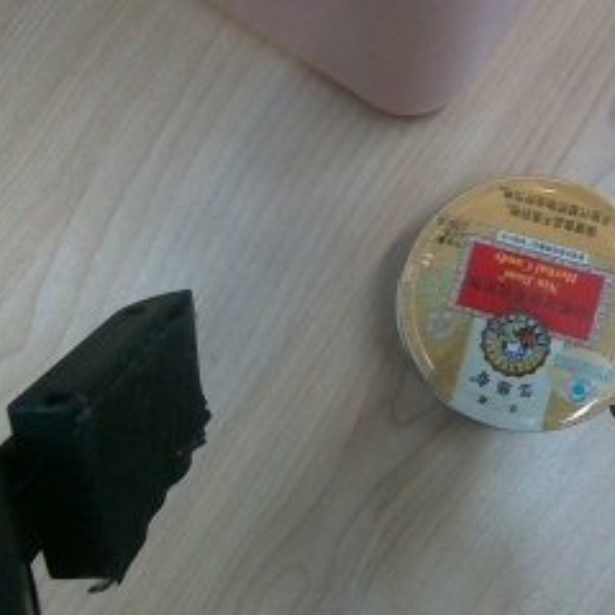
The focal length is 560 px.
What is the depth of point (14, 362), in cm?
18.8
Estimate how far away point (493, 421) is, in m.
0.149
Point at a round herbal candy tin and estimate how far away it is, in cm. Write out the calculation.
Location: (529, 283)
Opposite edges: (483, 422), (562, 184)
Apparent size = √((562 - 483)² + (422 - 184)²) = 251 px
Real size ≈ 6.8 cm
Distance = focal length × real size / apparent size = 560 × 6.8 / 251 = 15.2 cm
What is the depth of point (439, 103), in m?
0.172
